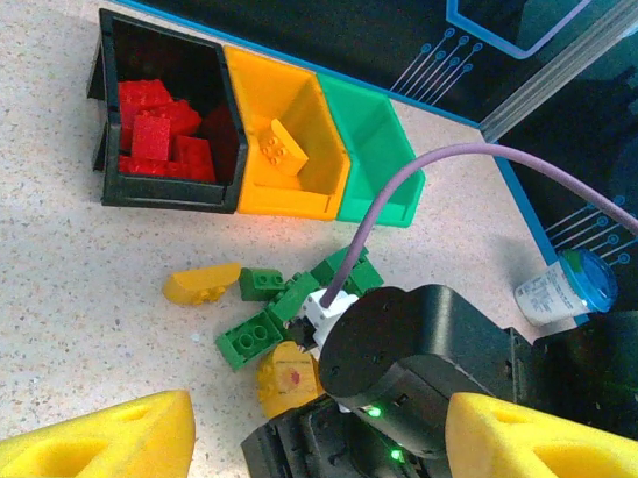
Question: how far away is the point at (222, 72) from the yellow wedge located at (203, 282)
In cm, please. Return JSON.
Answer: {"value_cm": 21.5}

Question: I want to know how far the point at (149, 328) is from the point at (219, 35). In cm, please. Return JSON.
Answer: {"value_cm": 45.7}

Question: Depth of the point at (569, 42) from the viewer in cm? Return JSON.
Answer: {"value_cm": 83.5}

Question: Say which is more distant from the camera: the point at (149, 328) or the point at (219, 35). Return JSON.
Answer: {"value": "point at (219, 35)"}

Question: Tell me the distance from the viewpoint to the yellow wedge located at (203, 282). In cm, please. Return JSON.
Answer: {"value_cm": 37.7}

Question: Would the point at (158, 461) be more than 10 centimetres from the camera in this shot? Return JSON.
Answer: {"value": false}

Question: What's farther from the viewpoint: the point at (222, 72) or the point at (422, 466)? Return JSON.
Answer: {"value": "point at (222, 72)"}

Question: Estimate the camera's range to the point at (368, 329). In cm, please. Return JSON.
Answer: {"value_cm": 20.4}

